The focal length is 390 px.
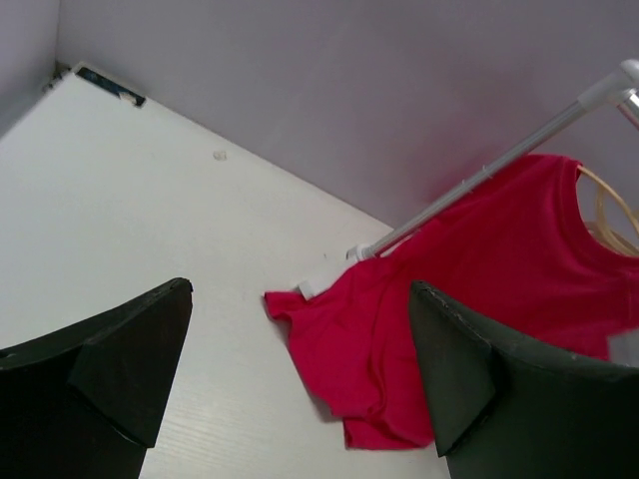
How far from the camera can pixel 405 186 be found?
80.2cm

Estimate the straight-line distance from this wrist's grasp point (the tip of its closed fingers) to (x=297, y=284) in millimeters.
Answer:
499

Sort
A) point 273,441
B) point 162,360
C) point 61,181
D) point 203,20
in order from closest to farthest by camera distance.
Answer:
1. point 162,360
2. point 273,441
3. point 61,181
4. point 203,20

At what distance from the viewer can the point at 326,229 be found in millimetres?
763

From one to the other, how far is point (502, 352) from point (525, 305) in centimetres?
53.2

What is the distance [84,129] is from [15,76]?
0.110 m

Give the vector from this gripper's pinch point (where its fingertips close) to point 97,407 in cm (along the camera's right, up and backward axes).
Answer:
(-4.3, -2.0, 6.2)

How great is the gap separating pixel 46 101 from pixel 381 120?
1.749 feet

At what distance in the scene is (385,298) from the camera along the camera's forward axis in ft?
2.279

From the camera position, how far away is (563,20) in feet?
1.820

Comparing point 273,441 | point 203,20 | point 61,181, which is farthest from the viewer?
point 203,20

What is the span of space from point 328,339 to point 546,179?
40.2cm

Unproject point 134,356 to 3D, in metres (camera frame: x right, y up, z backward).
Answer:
(-0.048, -0.030, -0.104)

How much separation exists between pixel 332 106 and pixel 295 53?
10.9cm

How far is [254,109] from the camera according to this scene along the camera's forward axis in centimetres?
69.9

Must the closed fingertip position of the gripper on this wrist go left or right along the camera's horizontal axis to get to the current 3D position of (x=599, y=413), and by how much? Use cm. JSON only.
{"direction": "right", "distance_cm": 4.3}

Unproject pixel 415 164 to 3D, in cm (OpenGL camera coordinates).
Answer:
(20.1, 15.4, -75.9)

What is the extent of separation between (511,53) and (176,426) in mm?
694

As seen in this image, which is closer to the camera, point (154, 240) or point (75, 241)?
point (75, 241)

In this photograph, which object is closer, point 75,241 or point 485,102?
point 75,241

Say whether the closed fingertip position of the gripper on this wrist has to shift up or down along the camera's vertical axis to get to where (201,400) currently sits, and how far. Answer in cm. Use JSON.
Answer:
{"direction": "down", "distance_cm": 17.2}

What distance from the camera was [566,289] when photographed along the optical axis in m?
0.498

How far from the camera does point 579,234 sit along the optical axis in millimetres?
514

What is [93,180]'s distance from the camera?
0.550m

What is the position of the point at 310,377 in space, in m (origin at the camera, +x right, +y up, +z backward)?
(-0.003, -0.189, -0.550)

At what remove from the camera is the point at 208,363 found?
496 mm
